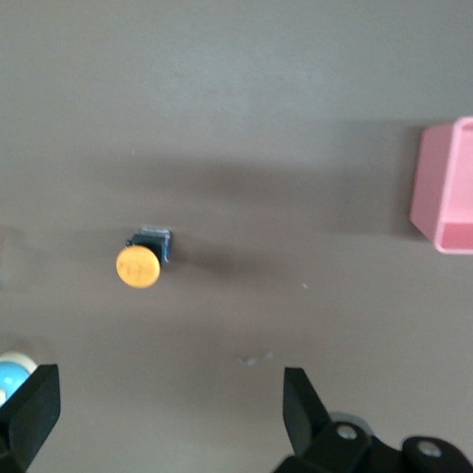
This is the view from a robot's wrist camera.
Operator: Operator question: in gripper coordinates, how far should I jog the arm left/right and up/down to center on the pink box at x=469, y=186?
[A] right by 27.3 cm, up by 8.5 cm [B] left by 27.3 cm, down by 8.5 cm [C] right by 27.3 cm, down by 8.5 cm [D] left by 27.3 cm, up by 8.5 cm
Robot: [A]
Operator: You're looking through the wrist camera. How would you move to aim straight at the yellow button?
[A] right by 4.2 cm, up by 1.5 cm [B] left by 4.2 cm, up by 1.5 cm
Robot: [B]
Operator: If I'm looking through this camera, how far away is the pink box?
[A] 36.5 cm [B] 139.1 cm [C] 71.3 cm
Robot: [A]
